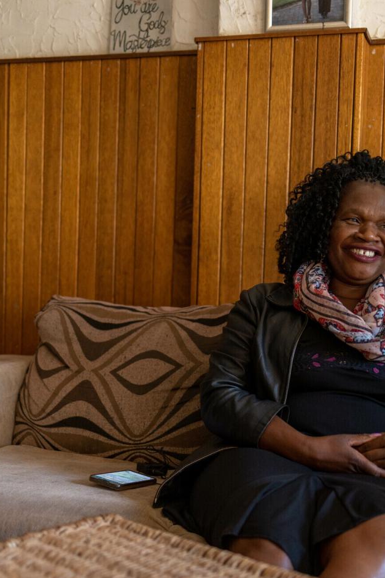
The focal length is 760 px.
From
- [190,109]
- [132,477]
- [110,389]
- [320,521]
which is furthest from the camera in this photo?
[190,109]

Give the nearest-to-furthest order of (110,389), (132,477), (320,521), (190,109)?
1. (320,521)
2. (132,477)
3. (110,389)
4. (190,109)

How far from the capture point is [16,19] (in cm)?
299

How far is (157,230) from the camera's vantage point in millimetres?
2760

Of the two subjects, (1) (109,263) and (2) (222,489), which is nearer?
(2) (222,489)

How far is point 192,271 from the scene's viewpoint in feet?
8.45

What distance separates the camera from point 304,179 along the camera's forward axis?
232cm

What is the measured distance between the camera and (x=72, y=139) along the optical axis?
114 inches

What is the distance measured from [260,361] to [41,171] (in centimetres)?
147

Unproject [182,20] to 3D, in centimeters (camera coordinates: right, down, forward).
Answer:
(-3, -95, 276)

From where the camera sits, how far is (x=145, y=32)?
2.80 m

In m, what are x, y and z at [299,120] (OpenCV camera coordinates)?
(0.34, -0.54, 2.46)

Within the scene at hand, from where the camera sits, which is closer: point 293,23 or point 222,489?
point 222,489

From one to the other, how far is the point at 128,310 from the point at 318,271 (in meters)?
0.69

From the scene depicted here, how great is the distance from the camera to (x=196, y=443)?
6.71 ft

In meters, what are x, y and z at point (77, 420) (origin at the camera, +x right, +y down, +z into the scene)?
(-0.34, 0.39, 2.21)

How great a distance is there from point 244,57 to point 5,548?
1.82m

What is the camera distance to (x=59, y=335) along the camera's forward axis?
92.6 inches

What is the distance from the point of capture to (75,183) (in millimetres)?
2879

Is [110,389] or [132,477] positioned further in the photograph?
[110,389]

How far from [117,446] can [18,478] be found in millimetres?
352

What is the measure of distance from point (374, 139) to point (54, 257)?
1246mm

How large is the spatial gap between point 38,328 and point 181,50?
1.11 metres
